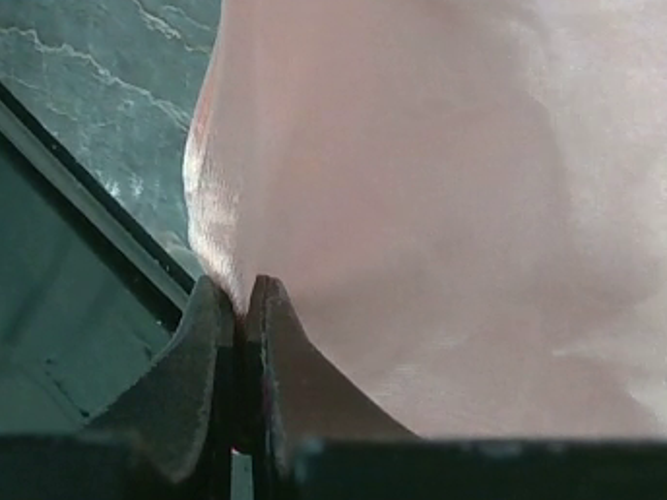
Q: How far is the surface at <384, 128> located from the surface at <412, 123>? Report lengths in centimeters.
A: 0.7
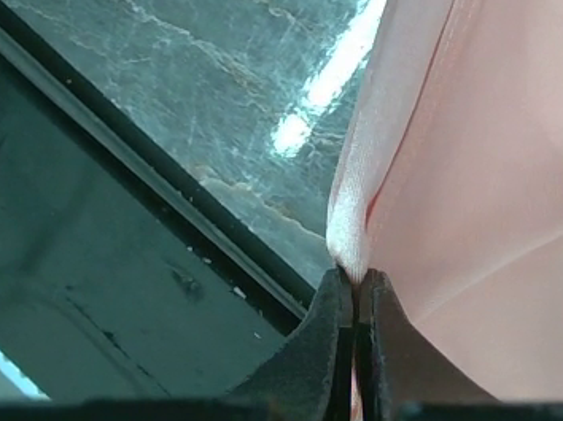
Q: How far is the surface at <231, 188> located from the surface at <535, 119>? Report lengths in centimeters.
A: 11.2
